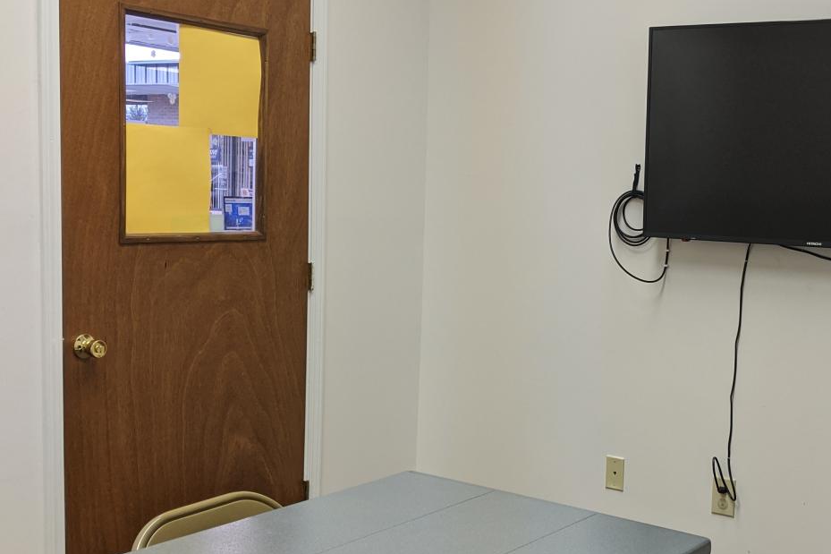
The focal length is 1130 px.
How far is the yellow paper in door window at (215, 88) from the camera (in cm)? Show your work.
Edges: (220, 31), (220, 134)
True size ≈ 31.6 cm
Apparent size = 134 − 31 = 103 px
Distance = focal length × true size ÷ apparent size = 1130 × 31.6 ÷ 103 = 346.7 cm
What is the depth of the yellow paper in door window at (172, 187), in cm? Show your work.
Edges: (167, 126), (167, 236)
True size ≈ 32.5 cm
Apparent size = 236 − 126 = 110 px
Distance = focal length × true size ÷ apparent size = 1130 × 32.5 ÷ 110 = 333.9 cm
